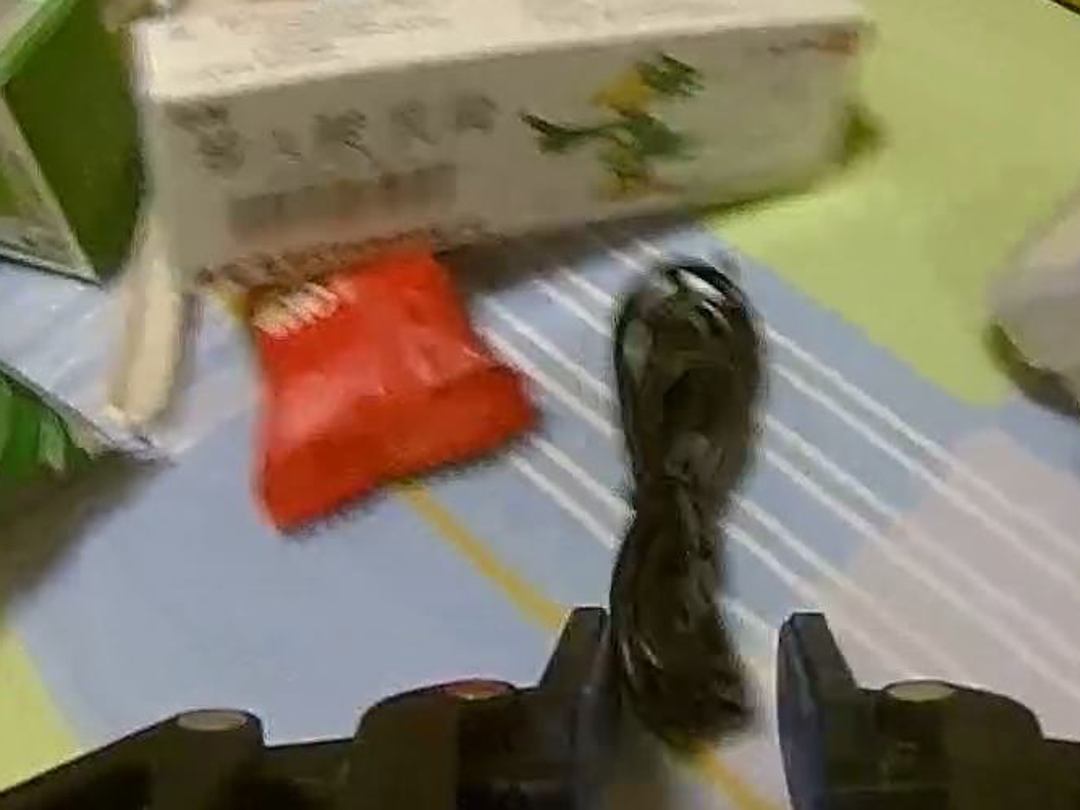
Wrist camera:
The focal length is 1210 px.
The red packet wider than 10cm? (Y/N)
N
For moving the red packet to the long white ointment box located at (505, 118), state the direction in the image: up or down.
up
